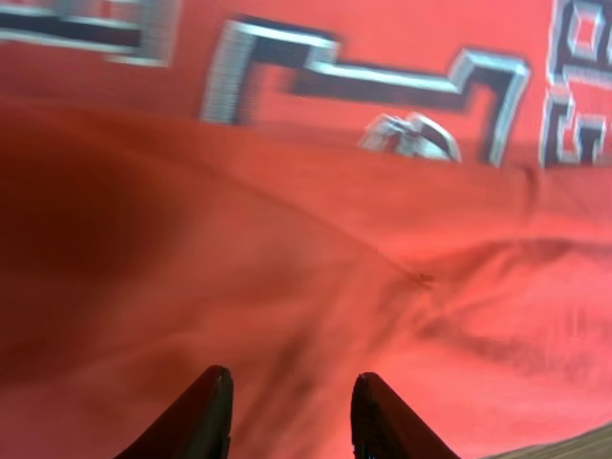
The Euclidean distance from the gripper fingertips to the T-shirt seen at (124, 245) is 0.059m.
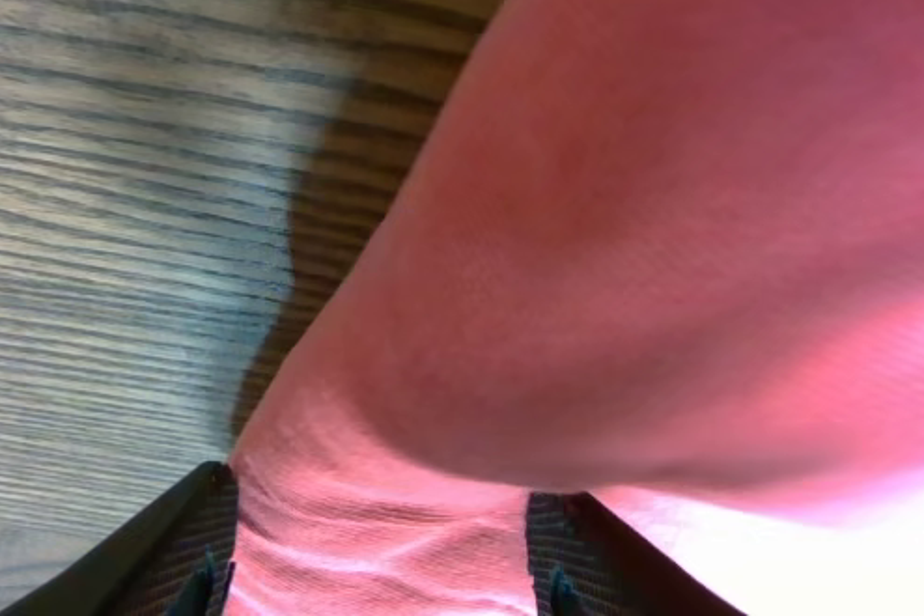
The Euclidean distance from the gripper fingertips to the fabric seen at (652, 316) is 0.049m.
